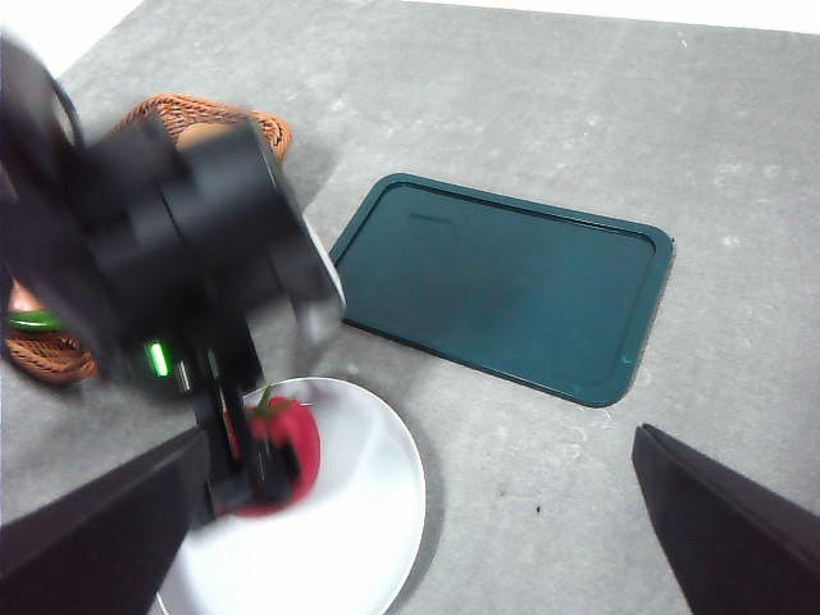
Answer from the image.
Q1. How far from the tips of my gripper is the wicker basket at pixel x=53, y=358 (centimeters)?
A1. It measures 44.2 centimeters.

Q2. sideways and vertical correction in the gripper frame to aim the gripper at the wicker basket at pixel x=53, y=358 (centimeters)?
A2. Shift 28.9 centimeters to the left and 13.2 centimeters down.

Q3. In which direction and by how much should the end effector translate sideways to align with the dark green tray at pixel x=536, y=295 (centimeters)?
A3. It comes to 9.0 centimeters to the right.

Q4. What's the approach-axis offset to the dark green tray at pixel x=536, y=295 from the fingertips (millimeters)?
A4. Roughly 316 millimeters ahead of the tips.

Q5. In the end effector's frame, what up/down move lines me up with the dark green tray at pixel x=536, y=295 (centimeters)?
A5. The gripper should go 8.2 centimeters down.

